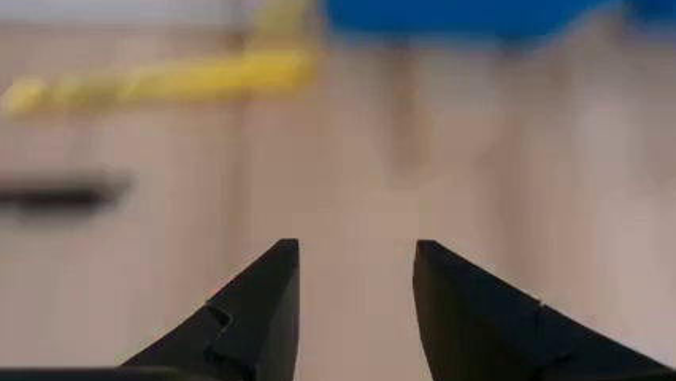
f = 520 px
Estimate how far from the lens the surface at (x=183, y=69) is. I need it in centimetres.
Approximately 23 cm
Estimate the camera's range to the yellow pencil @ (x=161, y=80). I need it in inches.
Approximately 9 in
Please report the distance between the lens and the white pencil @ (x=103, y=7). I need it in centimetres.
Approximately 24 cm
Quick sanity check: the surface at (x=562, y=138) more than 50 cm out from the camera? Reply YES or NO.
NO
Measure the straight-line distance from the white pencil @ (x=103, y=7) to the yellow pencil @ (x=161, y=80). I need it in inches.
Approximately 2 in
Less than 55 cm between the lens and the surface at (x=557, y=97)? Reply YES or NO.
YES
